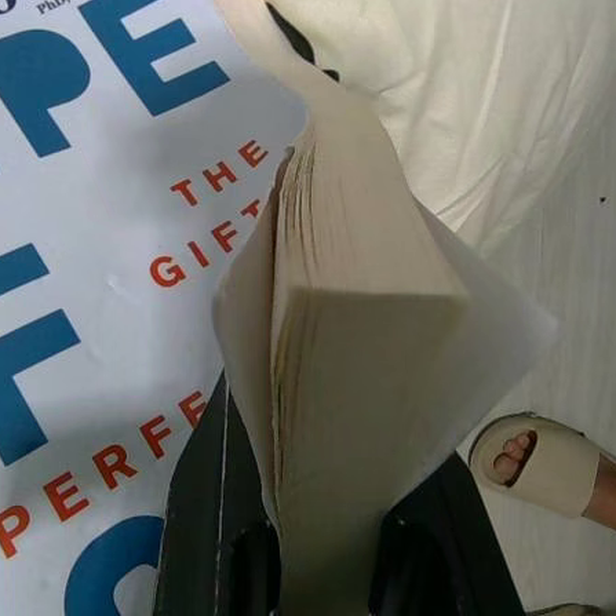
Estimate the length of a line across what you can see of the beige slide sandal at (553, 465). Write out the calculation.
True size ~ 10.4 cm
Endpoints: (539, 505), (567, 427)
Size in pixels = sqrt((567 - 539)**2 + (505 - 427)**2) = 83 px
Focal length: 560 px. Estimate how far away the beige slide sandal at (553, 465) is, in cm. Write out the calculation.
Depth = focal length * true size / size in pixels = 560 * 10.4 / 83 = 70.2 cm
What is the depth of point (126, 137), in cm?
13.5
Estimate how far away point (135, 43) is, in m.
0.144
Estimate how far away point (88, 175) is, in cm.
13.0
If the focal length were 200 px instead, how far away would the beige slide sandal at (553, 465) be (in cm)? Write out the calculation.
Depth = focal length * true size / size in pixels = 200 * 10.4 / 83 = 25.1 cm
